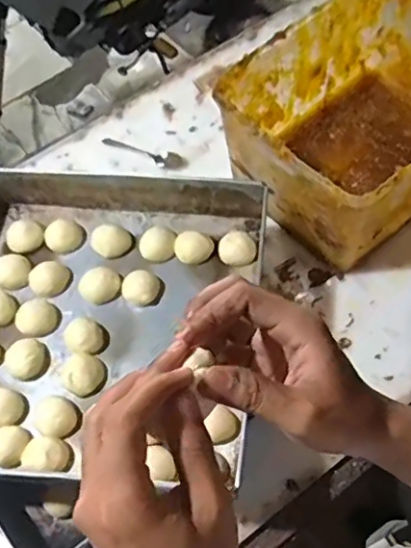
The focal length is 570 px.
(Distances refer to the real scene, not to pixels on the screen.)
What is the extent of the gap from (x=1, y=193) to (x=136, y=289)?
0.255 metres

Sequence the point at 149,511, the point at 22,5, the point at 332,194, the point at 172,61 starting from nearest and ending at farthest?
the point at 149,511 → the point at 332,194 → the point at 22,5 → the point at 172,61

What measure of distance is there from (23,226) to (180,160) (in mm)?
286

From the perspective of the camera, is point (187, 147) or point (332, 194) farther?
point (187, 147)

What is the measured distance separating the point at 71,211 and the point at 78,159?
187mm

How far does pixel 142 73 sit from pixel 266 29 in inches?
58.73

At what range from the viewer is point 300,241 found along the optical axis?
0.874m

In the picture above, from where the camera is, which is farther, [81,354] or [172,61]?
[172,61]

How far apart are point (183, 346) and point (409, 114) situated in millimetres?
797

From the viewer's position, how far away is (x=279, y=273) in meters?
0.870

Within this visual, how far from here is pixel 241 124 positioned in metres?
0.778

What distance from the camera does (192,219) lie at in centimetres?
84.6

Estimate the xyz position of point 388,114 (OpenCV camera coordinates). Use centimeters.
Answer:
(31.4, -26.9, 98.7)

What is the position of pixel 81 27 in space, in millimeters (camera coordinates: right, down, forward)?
(-445, -890, 2296)

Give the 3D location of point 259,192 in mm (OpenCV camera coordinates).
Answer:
(75, -108, 788)

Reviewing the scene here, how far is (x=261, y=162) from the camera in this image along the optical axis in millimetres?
807

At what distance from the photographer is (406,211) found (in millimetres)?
817

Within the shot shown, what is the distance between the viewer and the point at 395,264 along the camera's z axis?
0.859m

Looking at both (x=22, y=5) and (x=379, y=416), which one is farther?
(x=22, y=5)

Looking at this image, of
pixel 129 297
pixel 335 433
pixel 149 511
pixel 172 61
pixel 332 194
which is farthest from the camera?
pixel 172 61

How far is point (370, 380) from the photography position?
2.502 feet

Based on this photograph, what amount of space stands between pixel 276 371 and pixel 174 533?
0.458ft

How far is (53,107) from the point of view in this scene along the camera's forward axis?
2575 millimetres
